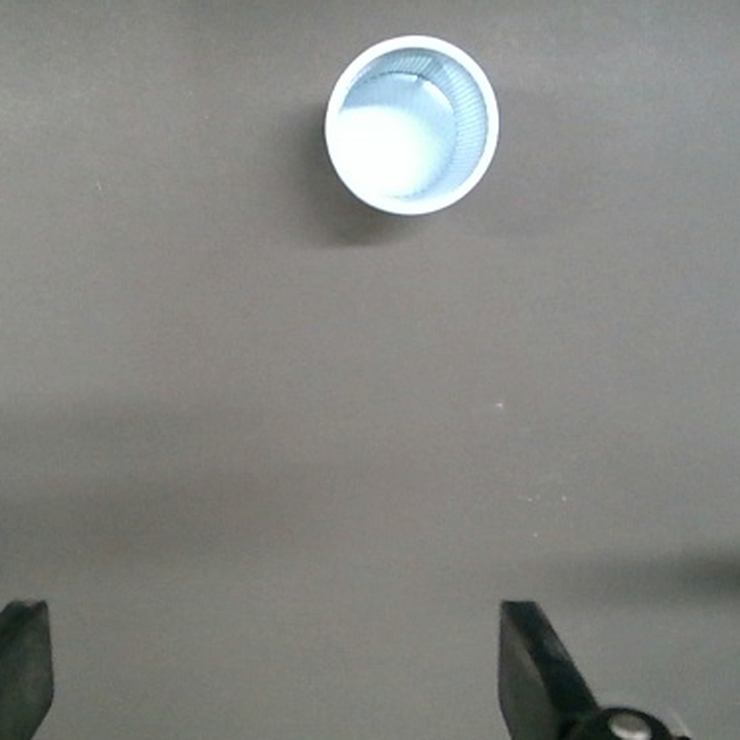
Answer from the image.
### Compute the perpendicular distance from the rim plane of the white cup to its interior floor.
8.8 centimeters

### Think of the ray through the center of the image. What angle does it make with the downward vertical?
14 deg

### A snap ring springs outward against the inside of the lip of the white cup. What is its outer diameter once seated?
8.2 centimeters

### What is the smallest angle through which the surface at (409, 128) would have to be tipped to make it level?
4 deg

